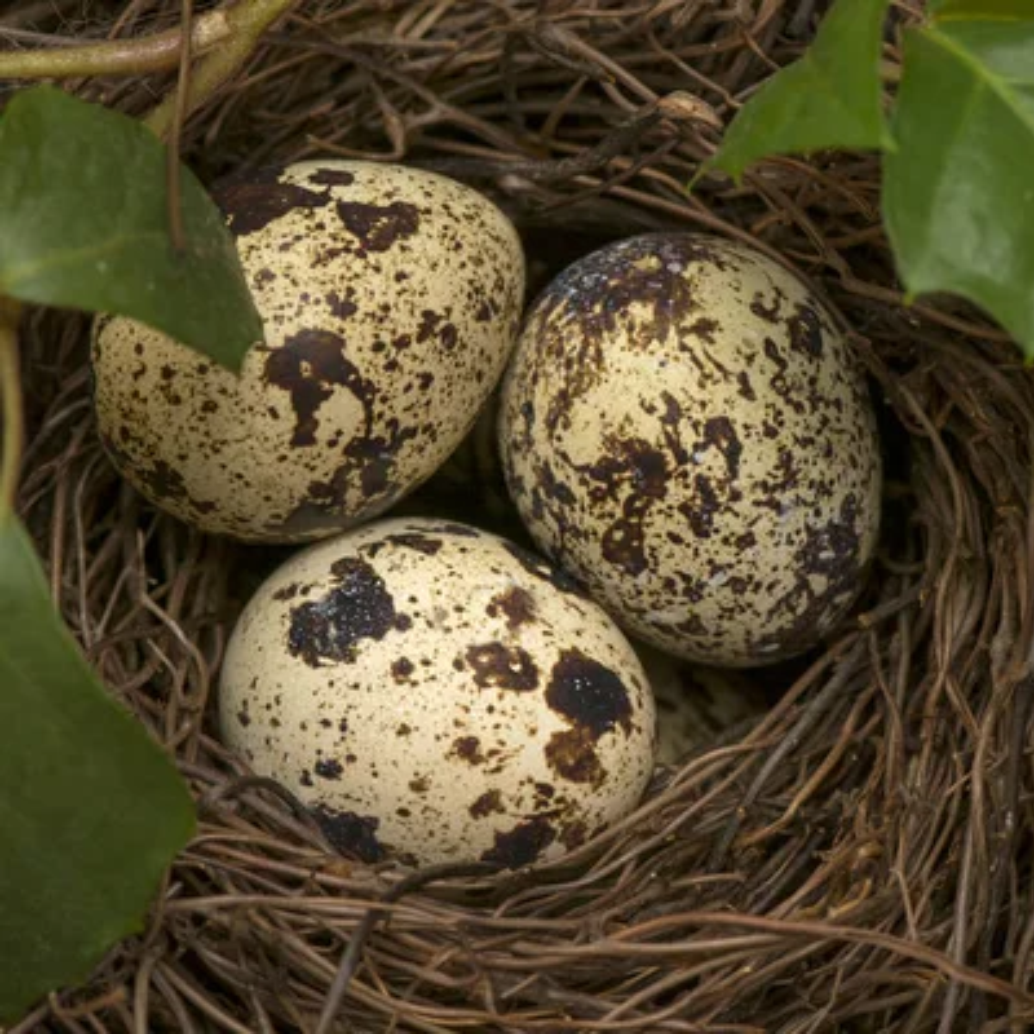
[request] which one closer to camera, point x=151, y=288 or the speckled egg at pixel x=438, y=696?
(A) the speckled egg at pixel x=438, y=696
(B) point x=151, y=288
[reply] (B) point x=151, y=288
[request] How far is the brown speckled egg at pixel x=321, y=358 from me, looking through this camera?
(A) 42.9 cm
(B) 20.1 cm
(C) 9.4 cm
(D) 4.4 cm
[reply] (B) 20.1 cm
[request] Guess how far point x=983, y=427 is from the lens.
(A) 20.8 cm
(B) 11.1 cm
[reply] (A) 20.8 cm
